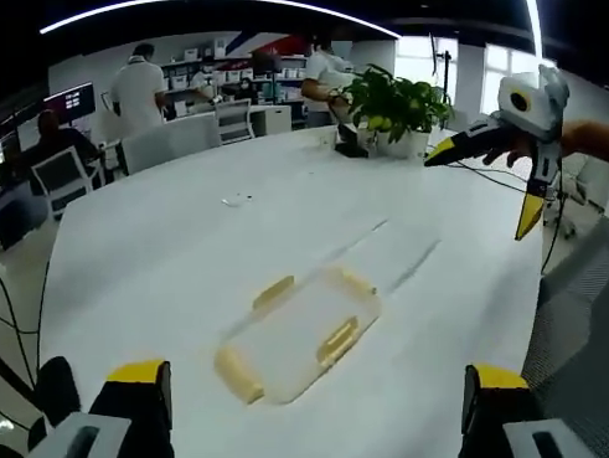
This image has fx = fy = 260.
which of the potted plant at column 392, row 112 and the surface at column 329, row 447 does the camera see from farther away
The potted plant at column 392, row 112.
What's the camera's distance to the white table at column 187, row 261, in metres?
0.385 m.
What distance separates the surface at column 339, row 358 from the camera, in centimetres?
24.1 cm.
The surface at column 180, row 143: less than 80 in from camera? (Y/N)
Y.
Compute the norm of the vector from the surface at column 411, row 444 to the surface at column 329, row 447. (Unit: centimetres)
7.1 cm.
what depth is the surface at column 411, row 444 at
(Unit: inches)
6.0 in.
